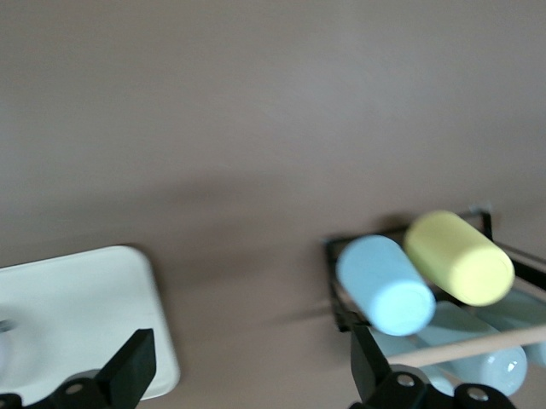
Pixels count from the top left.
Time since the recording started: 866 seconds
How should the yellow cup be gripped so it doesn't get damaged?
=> Gently, around its sides
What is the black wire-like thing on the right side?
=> A rack
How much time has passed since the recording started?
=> 866 seconds have passed since the recording started.
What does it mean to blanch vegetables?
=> Boil briefly, then chill in ice water
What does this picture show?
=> A robot gripper's dark fingers reach over a plain surface with a white, round-cornered object on the left and a black rack of pale blue and yellow cups on the right.
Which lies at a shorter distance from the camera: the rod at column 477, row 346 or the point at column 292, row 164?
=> The rod at column 477, row 346.
